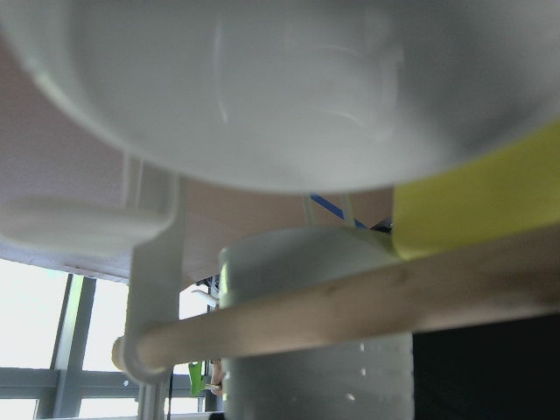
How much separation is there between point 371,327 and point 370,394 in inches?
1.45

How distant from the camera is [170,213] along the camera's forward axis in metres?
0.083

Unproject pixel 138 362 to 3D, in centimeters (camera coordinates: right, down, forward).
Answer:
(-4.3, 4.7, 12.3)

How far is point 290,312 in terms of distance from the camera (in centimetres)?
8.8

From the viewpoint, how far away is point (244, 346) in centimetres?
9.8

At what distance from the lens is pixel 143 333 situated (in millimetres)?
125

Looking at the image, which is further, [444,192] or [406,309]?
[444,192]

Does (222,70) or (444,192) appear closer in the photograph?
(222,70)

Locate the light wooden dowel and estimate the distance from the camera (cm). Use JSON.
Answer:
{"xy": [351, 297], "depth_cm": 7.9}

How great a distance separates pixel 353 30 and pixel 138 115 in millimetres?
49

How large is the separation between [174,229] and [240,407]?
0.068 metres

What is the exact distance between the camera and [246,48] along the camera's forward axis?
69mm

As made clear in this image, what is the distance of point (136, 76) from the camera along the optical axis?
0.062 metres

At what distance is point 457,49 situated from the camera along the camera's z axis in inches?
3.74

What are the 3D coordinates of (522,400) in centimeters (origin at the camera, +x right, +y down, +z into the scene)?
(23.7, 18.8, 39.4)

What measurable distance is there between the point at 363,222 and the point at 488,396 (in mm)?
222

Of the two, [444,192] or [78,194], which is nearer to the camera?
[444,192]

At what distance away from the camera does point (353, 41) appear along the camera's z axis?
88 mm
